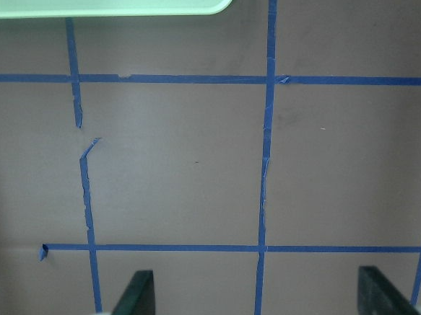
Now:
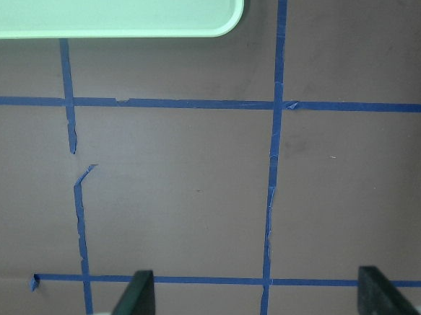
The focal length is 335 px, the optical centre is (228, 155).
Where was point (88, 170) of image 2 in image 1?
[93, 143]
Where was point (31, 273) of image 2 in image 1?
[40, 243]
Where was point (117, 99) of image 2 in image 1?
[119, 75]
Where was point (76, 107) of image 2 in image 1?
[81, 84]
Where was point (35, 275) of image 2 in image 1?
[44, 245]
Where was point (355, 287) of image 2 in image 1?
[345, 253]
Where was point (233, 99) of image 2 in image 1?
[228, 74]
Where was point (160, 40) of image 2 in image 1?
[159, 18]
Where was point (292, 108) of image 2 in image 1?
[283, 82]
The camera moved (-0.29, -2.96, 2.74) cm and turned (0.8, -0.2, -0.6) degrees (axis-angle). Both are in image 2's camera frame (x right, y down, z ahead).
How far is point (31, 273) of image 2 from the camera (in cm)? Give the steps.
Match in image 1: (40, 243)
Lens distortion: small
With the camera's turn undone = (40, 243) rotated by (-0.8, 0.2, 0.6) degrees = (40, 246)
Shift in y = 246 − 273 = -27 px
Pixels from centre = 246 − 155 = 91 px
Depth = (focal length × move down − pixels from centre × move ahead) ÷ shift = (335 × (-2.96) − 91 × 2.74) ÷ (-27) = (-991.6 − 249.34) ÷ (-27) = -1240.94 ÷ (-27) = 46.0 cm
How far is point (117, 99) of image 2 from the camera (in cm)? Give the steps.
Match in image 1: (119, 75)
Lens distortion: small
With the camera's turn undone = (119, 75) rotated by (-0.8, 0.2, 0.6) degrees = (121, 79)
Shift in y = 79 − 99 = -20 px
Pixels from centre = 79 − 155 = -76 px
Depth = (focal length × move down − pixels from centre × move ahead) ÷ shift = (335 × (-2.96) − (-76) × 2.74) ÷ (-20) = (-991.6 − (-208.24)) ÷ (-20) = -783.36 ÷ (-20) = 39.2 cm
